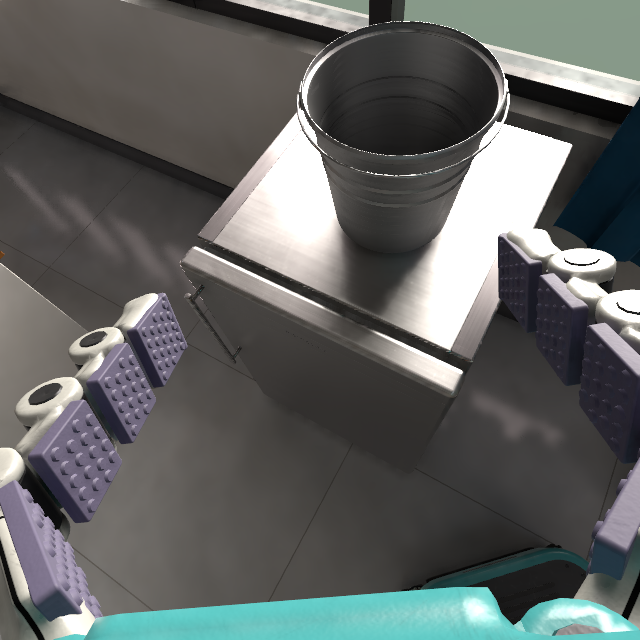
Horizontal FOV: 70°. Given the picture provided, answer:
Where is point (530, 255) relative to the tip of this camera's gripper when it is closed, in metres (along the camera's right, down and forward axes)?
(0.053, -0.011, -0.026)

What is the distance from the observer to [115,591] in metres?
1.376

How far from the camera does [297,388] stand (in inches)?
47.63

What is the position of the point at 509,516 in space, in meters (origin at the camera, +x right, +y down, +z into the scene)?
(0.566, 0.587, 1.373)

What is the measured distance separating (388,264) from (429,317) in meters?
0.122

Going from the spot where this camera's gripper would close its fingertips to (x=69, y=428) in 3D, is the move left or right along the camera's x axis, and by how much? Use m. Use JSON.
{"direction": "left", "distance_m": 0.059}

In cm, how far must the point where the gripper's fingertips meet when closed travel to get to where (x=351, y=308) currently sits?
63.0

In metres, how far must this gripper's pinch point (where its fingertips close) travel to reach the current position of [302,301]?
0.644

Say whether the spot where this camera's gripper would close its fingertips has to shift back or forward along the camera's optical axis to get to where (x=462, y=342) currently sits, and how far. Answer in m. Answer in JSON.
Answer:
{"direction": "forward", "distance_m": 0.579}

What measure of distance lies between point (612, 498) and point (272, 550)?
102.9cm

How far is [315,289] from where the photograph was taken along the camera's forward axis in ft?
2.614

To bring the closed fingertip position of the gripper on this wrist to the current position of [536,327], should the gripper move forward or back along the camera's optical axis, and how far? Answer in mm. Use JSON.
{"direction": "back", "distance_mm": 20}

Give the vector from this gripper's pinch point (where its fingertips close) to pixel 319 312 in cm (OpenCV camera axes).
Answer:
(-0.4, -0.6, 63.0)

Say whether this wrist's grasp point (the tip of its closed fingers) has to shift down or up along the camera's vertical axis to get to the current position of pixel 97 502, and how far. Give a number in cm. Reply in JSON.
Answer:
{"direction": "down", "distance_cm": 4.9}

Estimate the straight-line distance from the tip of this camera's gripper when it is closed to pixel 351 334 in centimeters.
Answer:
61.0

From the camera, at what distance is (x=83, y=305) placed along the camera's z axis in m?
1.846

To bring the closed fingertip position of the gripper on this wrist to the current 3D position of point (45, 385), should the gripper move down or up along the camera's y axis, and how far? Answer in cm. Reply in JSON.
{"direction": "down", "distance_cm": 2.3}

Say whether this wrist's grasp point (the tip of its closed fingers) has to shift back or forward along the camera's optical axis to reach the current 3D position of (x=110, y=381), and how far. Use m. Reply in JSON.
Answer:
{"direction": "back", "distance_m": 0.032}

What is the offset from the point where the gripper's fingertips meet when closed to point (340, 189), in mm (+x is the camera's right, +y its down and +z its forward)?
(28, -194, 556)

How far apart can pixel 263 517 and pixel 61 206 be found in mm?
1655
